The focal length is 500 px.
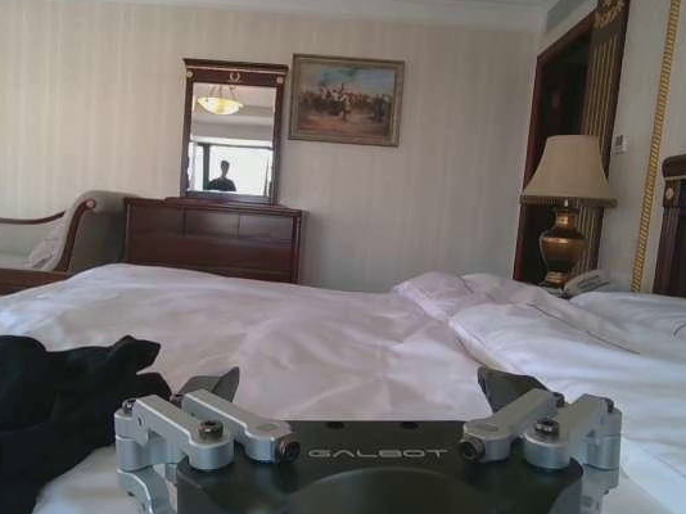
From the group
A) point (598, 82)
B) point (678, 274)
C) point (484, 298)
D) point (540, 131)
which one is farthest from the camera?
point (540, 131)

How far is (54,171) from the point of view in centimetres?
361.6

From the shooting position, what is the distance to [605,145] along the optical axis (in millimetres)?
2482

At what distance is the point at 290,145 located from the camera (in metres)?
3.61

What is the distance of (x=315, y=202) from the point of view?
3.64 m

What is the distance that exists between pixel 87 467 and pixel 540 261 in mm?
3447

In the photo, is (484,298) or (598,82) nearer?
(484,298)

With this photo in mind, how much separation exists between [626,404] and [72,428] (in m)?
0.59

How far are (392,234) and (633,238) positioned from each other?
1.74 meters

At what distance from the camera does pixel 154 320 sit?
1.03 m

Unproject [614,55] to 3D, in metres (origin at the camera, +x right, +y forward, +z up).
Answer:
(1.315, 2.445, 0.974)

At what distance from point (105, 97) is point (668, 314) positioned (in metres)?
3.64

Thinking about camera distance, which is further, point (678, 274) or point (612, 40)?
point (612, 40)

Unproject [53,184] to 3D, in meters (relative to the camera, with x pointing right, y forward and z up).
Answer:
(-2.118, 3.624, 0.530)

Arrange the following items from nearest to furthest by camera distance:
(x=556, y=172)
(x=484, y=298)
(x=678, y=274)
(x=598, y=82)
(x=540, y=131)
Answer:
(x=484, y=298) → (x=678, y=274) → (x=556, y=172) → (x=598, y=82) → (x=540, y=131)

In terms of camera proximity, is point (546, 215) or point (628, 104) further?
point (546, 215)

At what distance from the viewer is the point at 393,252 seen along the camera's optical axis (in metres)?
3.67

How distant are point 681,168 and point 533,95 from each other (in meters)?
1.87

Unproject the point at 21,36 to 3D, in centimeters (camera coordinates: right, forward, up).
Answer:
(-229.6, 353.5, 157.3)

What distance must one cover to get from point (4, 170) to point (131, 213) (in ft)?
4.15

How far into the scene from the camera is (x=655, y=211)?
2.04 metres

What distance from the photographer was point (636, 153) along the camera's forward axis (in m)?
2.22

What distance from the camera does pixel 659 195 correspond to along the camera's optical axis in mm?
2023
